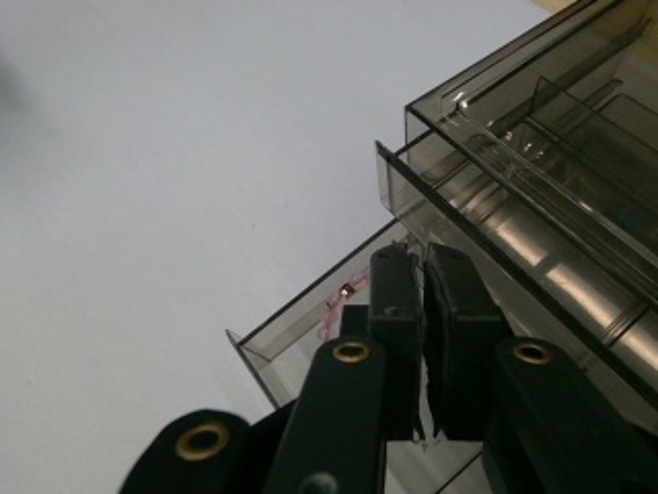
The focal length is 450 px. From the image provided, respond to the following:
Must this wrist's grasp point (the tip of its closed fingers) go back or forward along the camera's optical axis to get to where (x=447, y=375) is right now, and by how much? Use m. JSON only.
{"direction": "back", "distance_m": 0.038}

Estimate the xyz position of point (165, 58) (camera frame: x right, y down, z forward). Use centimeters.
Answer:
(-11.5, -13.4, 32.8)

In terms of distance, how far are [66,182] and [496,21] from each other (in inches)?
11.49

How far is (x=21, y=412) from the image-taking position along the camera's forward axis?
8.54 inches

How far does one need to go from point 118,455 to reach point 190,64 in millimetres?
248

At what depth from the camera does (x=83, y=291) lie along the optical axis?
0.243 metres

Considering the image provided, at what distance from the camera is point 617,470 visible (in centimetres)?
4.5

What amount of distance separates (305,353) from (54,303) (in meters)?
0.137

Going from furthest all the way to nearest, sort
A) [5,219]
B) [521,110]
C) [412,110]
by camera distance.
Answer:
[5,219], [521,110], [412,110]

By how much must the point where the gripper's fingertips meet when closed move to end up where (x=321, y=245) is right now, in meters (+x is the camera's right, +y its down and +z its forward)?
(-0.022, -0.007, 0.119)

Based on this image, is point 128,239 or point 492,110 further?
point 128,239

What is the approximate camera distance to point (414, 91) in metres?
0.271

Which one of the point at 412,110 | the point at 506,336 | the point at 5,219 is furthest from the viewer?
the point at 5,219

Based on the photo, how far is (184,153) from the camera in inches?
10.98

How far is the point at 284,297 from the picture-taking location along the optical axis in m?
0.220

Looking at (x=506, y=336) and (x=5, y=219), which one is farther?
(x=5, y=219)

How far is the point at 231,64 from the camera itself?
31.3cm

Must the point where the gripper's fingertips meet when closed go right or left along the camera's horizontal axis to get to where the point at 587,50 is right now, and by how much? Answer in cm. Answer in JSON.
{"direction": "right", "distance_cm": 7.5}

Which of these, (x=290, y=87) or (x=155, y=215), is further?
(x=290, y=87)

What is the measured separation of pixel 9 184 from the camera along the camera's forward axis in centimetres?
29.2

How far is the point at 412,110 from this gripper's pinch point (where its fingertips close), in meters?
0.047

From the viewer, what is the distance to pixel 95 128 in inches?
11.96

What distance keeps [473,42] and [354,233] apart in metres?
0.159

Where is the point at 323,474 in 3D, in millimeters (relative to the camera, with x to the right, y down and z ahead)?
(0, 24, 48)

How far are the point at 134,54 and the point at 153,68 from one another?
0.025m

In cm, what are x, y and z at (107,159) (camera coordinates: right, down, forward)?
(-13.5, -5.4, 28.8)

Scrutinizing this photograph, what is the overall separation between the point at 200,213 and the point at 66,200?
0.086m
